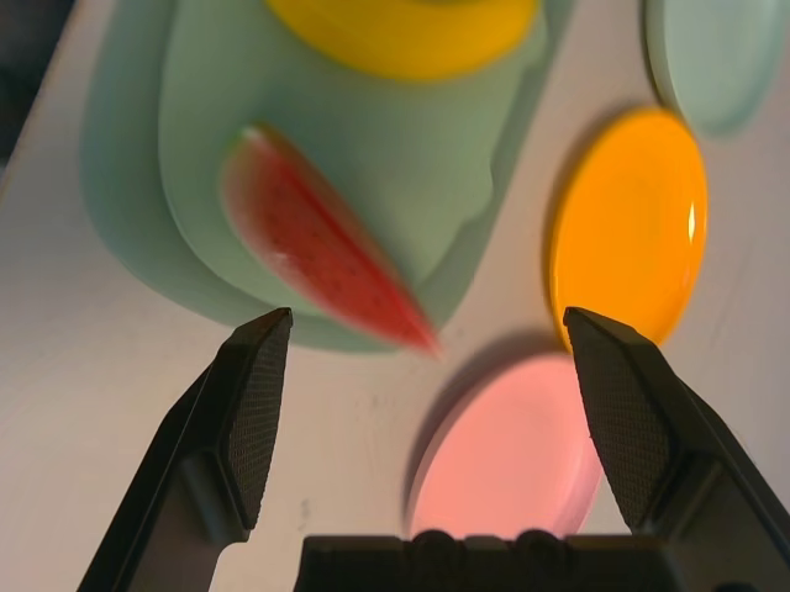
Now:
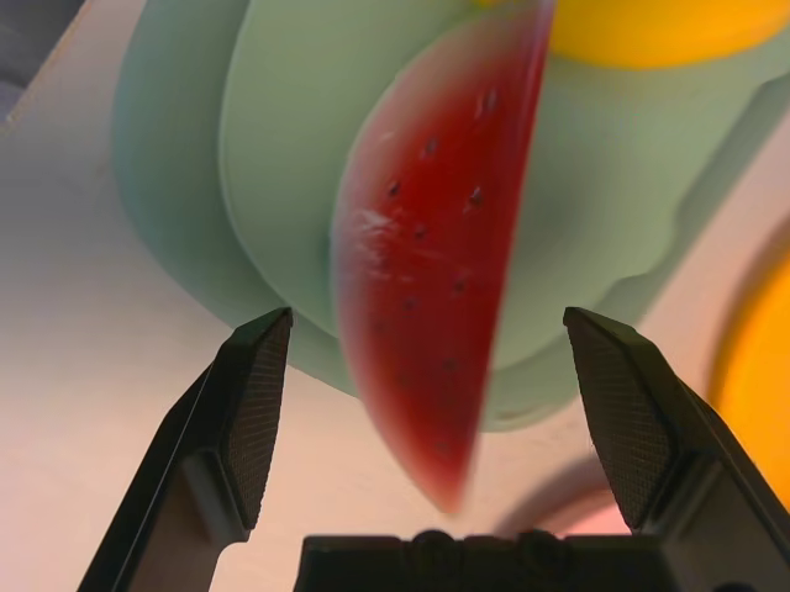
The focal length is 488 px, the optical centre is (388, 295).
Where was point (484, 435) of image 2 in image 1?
[395, 354]
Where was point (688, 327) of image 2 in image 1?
[517, 245]
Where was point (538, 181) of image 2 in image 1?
[391, 164]
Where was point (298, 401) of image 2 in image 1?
hidden
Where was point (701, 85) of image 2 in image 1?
[486, 77]
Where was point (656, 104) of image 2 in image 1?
[459, 95]
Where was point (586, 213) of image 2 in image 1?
[430, 180]
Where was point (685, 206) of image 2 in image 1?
[495, 162]
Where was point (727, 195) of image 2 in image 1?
[521, 149]
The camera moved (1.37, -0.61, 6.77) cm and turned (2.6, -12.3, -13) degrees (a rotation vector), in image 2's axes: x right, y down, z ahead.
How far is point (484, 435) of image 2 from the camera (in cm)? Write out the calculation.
Same point in image 1: (395, 354)
Lens distortion: small
Corrected for the turn = (395, 354) rotated by (-2.6, 12.3, 13) degrees = (485, 390)
Disparity in y = 390 − 435 = -45 px
Pixels from centre = 390 − 295 = 95 px
Depth = (focal length × move down − pixels from centre × move ahead) ÷ disparity = (488 × (-0.61) − 95 × 6.77) ÷ (-45) = (-297.68 − 643.15) ÷ (-45) = -940.83 ÷ (-45) = 20.9 cm
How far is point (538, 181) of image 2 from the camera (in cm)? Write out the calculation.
Same point in image 1: (391, 164)
Lens distortion: small
Corrected for the turn = (391, 164) rotated by (-2.6, 12.3, 13) degrees = (524, 200)
Disparity in y = 200 − 181 = 19 px
Pixels from centre = 200 − 295 = -95 px
Depth = (focal length × move down − pixels from centre × move ahead) ÷ disparity = (488 × (-0.61) − (-95) × 6.77) ÷ 19 = (-297.68 − (-643.15)) ÷ 19 = 345.47 ÷ 19 = 18.2 cm
